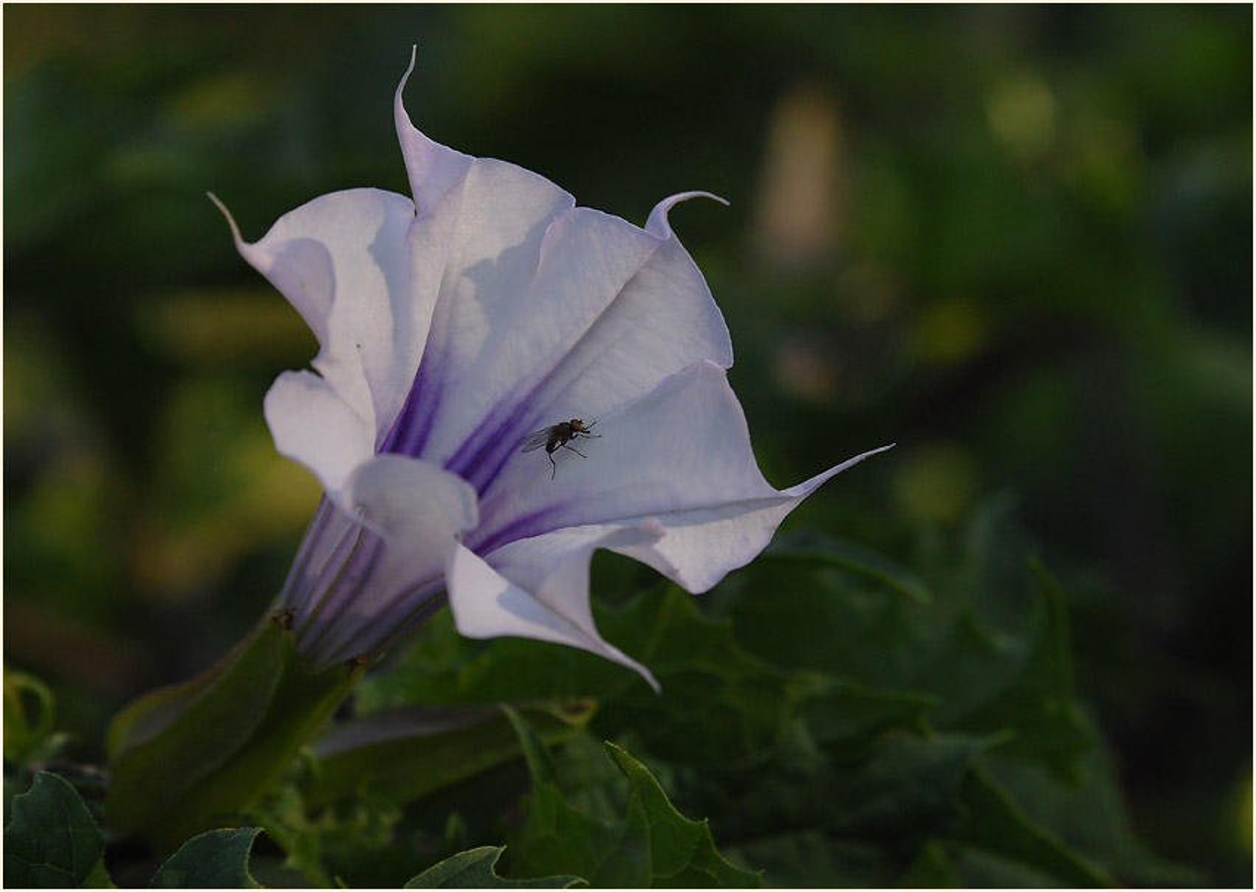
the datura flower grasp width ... 0.051 m
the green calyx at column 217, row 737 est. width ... 0.012 m
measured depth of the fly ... 0.196 m
